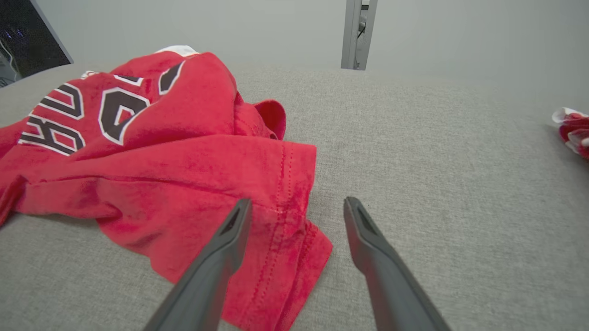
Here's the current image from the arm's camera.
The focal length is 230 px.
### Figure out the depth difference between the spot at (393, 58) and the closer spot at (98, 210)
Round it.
around 17 inches

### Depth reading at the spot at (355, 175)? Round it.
around 6 inches

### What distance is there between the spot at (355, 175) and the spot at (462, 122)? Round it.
around 5 inches

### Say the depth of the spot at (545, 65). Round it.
around 19 inches

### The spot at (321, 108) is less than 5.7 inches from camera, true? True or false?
false

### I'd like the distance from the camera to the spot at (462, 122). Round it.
around 8 inches

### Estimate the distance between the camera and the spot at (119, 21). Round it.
around 26 inches

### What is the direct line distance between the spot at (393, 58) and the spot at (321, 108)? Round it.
around 18 inches

